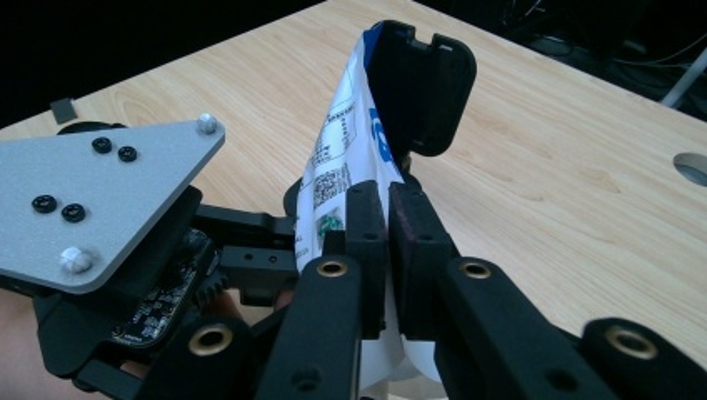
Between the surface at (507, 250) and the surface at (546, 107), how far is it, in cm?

approx 21.5 cm

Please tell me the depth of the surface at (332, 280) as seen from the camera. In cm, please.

Close to 6.7 cm.

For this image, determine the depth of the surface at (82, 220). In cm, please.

Roughly 9.4 cm from the viewpoint.

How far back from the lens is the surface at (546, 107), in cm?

Depth: 42.0 cm.

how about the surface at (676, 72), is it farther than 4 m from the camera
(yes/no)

No

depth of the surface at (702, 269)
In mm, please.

Its depth is about 288 mm.

